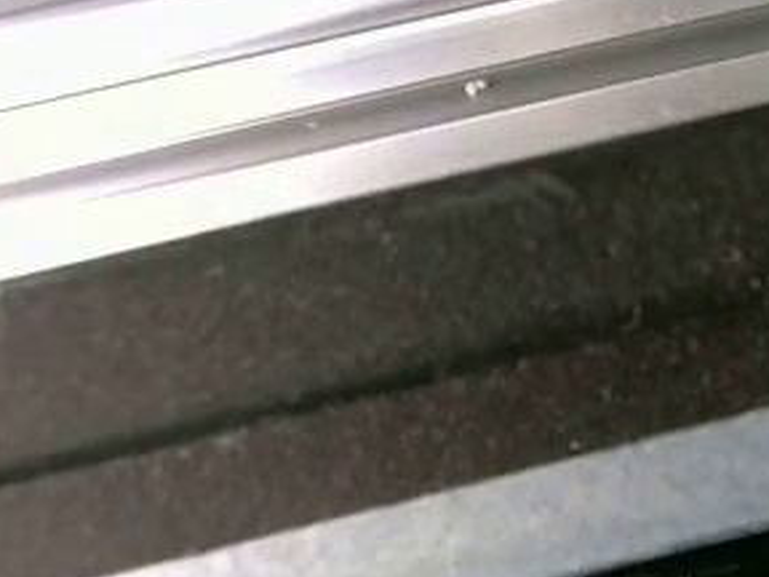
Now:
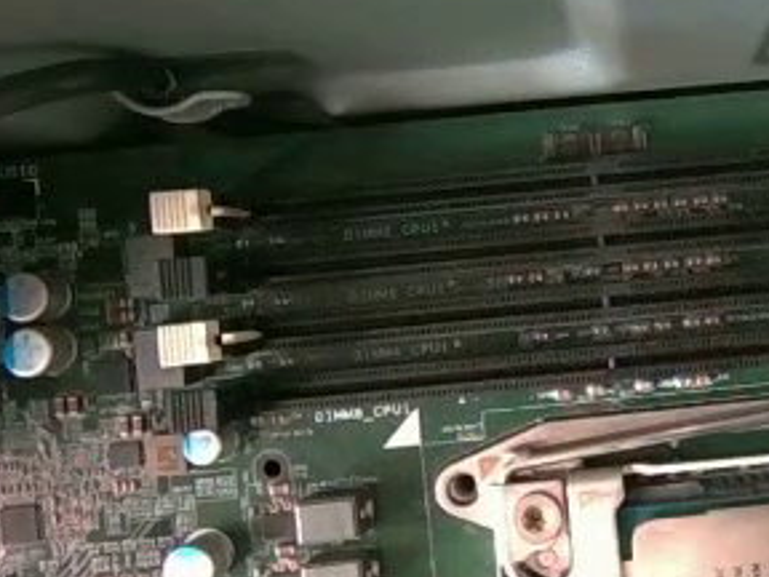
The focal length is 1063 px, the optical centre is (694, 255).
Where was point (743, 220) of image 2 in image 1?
hidden
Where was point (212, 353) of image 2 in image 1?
out of view
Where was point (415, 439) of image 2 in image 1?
out of view
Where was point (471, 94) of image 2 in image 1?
hidden
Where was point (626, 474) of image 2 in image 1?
out of view
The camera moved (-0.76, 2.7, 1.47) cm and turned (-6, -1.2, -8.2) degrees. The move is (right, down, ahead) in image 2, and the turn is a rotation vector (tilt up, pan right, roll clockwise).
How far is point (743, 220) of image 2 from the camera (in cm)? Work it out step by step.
In image 1: hidden, so can't triangulate
Depth by eye ≈ 18.0 cm
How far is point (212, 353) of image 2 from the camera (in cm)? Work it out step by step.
In image 1: out of view, so can't triangulate
Depth by eye ≈ 16.1 cm
